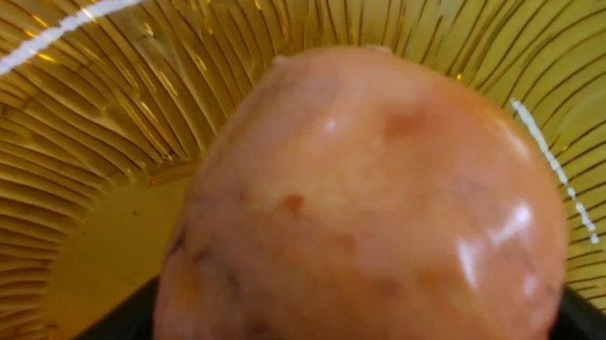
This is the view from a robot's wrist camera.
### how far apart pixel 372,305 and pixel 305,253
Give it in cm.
Approximately 1.0 centimeters

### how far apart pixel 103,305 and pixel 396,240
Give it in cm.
Approximately 11.4 centimeters

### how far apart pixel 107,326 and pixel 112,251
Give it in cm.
Approximately 6.9 centimeters

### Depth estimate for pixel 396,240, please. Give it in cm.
Approximately 7.6 centimeters

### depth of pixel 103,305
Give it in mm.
Approximately 166 millimeters

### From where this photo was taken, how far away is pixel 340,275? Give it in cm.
Approximately 7.5 centimeters

